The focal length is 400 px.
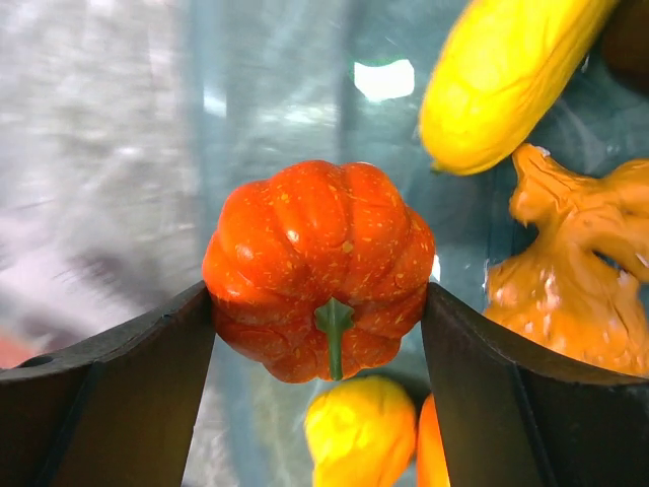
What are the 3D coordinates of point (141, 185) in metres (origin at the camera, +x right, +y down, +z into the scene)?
(-0.151, -0.044, 0.313)

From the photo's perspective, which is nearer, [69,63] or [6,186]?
[69,63]

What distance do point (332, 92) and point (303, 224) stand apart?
0.141 m

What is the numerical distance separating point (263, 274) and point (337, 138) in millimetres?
141

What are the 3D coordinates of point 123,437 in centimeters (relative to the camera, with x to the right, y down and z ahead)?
(-4.3, 4.0, 8.1)

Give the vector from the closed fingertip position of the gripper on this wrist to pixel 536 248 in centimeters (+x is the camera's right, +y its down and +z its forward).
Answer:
(9.6, -1.5, 2.6)

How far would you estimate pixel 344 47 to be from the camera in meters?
0.219

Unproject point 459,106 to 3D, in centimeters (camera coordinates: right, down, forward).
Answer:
(4.9, -5.2, 15.1)

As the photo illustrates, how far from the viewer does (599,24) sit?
5.82 inches

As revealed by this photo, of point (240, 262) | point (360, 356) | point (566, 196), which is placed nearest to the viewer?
point (240, 262)

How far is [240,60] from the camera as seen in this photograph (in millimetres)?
249

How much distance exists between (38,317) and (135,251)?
19.7 cm

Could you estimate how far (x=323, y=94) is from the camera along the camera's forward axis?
23.0cm

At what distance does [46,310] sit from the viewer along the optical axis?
42.0 centimetres

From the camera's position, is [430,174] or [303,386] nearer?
[430,174]

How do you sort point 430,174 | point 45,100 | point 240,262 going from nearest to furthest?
point 240,262
point 430,174
point 45,100

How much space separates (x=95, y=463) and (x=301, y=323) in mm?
63

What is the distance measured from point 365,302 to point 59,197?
0.359m

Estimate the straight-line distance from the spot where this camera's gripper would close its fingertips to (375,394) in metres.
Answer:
0.105

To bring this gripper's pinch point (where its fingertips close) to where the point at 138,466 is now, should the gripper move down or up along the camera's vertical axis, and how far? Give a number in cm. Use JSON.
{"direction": "down", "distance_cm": 3.2}

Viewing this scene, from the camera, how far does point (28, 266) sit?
0.414m

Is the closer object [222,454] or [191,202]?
[191,202]

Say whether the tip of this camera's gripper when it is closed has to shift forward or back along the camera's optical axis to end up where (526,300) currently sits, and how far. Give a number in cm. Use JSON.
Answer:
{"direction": "forward", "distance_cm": 2.8}

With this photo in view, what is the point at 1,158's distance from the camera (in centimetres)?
38.9

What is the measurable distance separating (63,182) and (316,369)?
0.337m

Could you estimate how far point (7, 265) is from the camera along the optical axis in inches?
17.01

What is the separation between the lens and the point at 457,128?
15.3cm
